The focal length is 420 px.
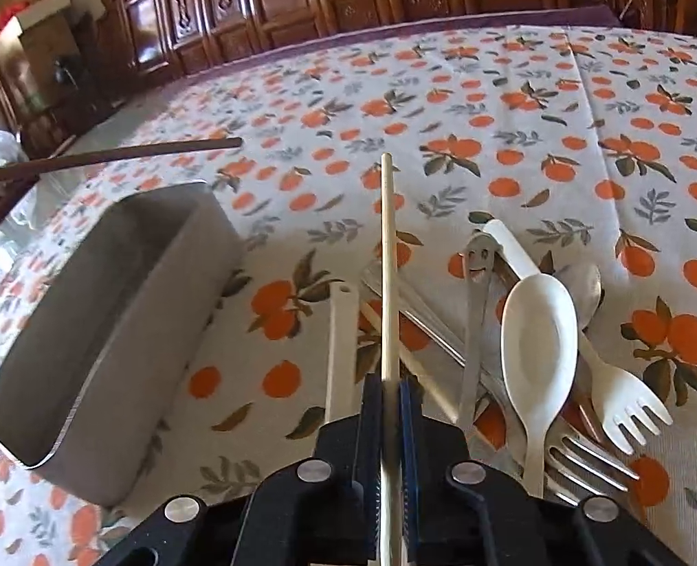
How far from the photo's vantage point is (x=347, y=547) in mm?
67

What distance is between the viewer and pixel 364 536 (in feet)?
0.221

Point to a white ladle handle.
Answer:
(338, 344)

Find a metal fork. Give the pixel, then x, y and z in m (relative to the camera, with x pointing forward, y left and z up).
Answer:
(577,460), at (0.134, -0.086, -0.069)

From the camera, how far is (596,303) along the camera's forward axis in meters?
0.173

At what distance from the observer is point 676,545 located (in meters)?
0.096

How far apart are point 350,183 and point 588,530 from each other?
28.2cm

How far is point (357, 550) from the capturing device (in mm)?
67

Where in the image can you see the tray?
(118, 315)

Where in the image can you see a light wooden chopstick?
[386, 262]

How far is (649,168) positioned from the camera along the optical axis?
0.746 feet

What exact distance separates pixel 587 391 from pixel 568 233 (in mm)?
99

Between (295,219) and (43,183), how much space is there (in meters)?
0.804

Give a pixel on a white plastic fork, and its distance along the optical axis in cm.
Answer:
(627, 404), 13.7 cm

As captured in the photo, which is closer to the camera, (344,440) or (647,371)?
(344,440)

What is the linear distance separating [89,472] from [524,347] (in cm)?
21.1

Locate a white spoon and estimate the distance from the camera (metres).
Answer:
[535, 344], 0.161 metres

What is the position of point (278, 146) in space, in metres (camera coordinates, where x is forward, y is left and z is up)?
(0.396, 0.070, 0.132)

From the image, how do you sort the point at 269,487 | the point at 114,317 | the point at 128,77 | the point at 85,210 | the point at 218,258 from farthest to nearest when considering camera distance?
the point at 128,77 → the point at 85,210 → the point at 114,317 → the point at 218,258 → the point at 269,487

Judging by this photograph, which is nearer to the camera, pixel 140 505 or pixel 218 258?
pixel 140 505

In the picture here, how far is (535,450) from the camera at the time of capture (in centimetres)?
13.9

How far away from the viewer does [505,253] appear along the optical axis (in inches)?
8.19

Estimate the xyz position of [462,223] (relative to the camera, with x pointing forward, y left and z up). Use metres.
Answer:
(0.244, -0.067, 0.036)
